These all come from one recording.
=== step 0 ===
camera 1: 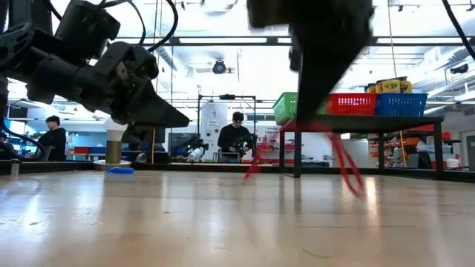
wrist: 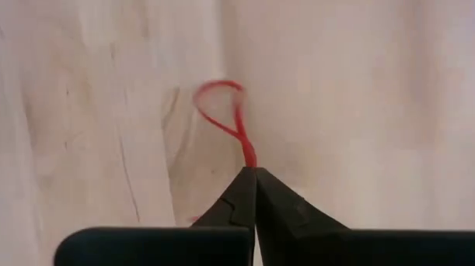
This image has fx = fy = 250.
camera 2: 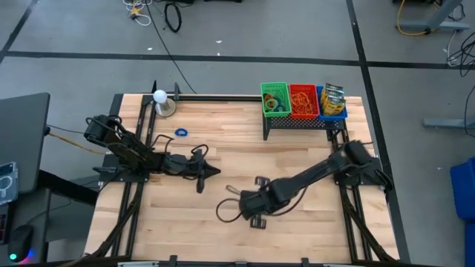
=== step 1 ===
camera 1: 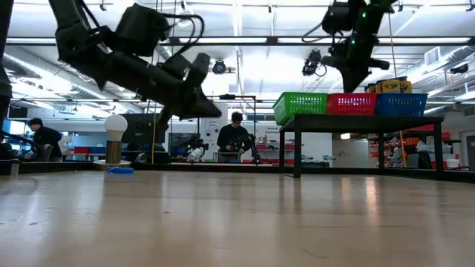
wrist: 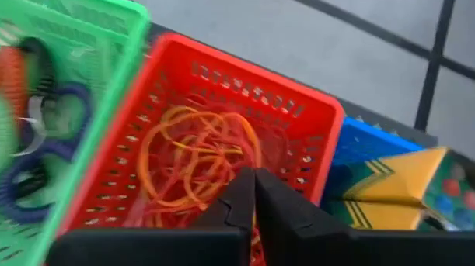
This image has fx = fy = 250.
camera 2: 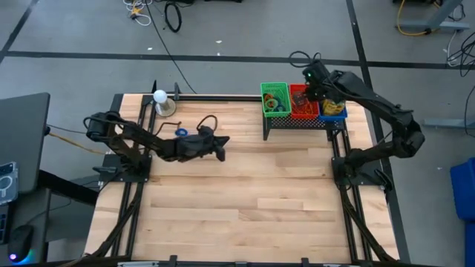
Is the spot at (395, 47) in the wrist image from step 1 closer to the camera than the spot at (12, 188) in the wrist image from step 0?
no

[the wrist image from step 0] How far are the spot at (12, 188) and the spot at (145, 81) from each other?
5 inches

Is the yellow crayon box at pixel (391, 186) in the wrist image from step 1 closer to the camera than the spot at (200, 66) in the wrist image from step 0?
yes

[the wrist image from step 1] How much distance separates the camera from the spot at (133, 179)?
6 inches

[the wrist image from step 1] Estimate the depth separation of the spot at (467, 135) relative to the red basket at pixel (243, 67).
46 inches

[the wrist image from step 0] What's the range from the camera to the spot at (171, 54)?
6 inches

